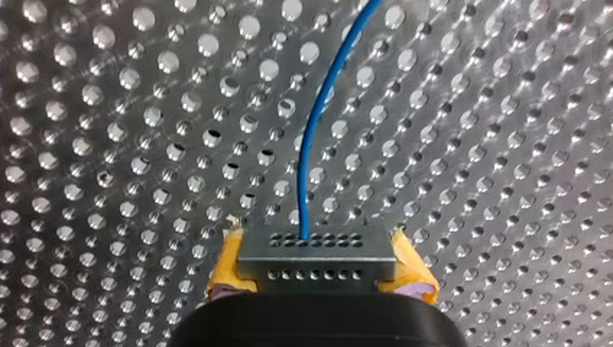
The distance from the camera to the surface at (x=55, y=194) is 23 centimeters.
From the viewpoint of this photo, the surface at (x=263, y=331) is 8 centimeters away.
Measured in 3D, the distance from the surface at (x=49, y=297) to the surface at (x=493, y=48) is 28 centimeters.
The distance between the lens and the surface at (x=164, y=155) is 22 centimeters.
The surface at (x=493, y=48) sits 20 centimeters from the camera.
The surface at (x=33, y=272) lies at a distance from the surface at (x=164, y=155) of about 11 centimeters.
